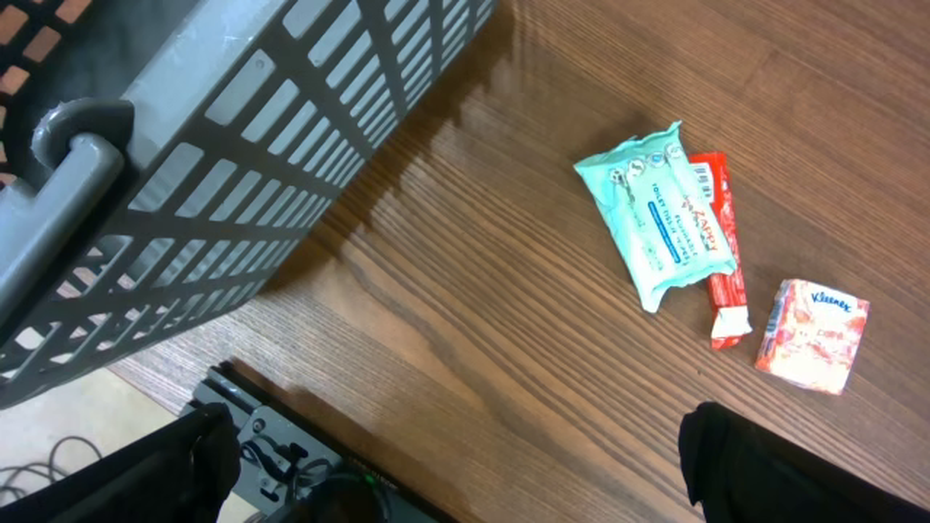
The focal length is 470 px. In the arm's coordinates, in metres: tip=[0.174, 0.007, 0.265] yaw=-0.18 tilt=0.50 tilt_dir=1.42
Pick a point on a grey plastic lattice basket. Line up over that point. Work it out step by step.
Grey plastic lattice basket: pixel (153, 230)
Where the gripper would land: (470, 319)
Error right in the picture ~ -0.105 m
Error up in the picture ~ 0.046 m
Picture right, in the arm's axes = (cos(yaw), sin(yaw)) = (cos(-0.18), sin(-0.18)) = (0.984, -0.179)
Picture up, in the arm's axes = (-sin(yaw), cos(yaw)) = (0.179, 0.984)
Move = error right * picture right + error up * picture up = -0.105 * (0.984, -0.179) + 0.046 * (0.179, 0.984) = (-0.095, 0.064) m
Goal = tip + move = (0.174, 0.007) + (-0.095, 0.064) = (0.079, 0.071) m
Distance to move = sqrt((-0.095)**2 + 0.064**2) = 0.115 m
Already lined up (within 0.02 m)? 0.115 >= 0.02, so no
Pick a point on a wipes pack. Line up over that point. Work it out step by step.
Wipes pack: pixel (657, 212)
Where the gripper would land: (470, 319)
Error right in the picture ~ 0.137 m
Error up in the picture ~ 0.082 m
Picture right, in the arm's axes = (cos(yaw), sin(yaw)) = (cos(-0.18), sin(-0.18)) = (0.984, -0.179)
Picture up, in the arm's axes = (-sin(yaw), cos(yaw)) = (0.179, 0.984)
Move = error right * picture right + error up * picture up = 0.137 * (0.984, -0.179) + 0.082 * (0.179, 0.984) = (0.149, 0.056) m
Goal = tip + move = (0.174, 0.007) + (0.149, 0.056) = (0.323, 0.063) m
Distance to move = sqrt(0.149**2 + 0.056**2) = 0.159 m
Already lined up (within 0.02 m)? 0.159 >= 0.02, so no
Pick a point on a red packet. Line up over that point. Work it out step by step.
Red packet: pixel (708, 164)
Where the gripper would land: (470, 319)
Error right in the picture ~ 0.186 m
Error up in the picture ~ 0.123 m
Picture right, in the arm's axes = (cos(yaw), sin(yaw)) = (cos(-0.18), sin(-0.18)) = (0.984, -0.179)
Picture up, in the arm's axes = (-sin(yaw), cos(yaw)) = (0.179, 0.984)
Move = error right * picture right + error up * picture up = 0.186 * (0.984, -0.179) + 0.123 * (0.179, 0.984) = (0.205, 0.088) m
Goal = tip + move = (0.174, 0.007) + (0.205, 0.088) = (0.379, 0.095) m
Distance to move = sqrt(0.205**2 + 0.088**2) = 0.223 m
Already lined up (within 0.02 m)? 0.223 >= 0.02, so no
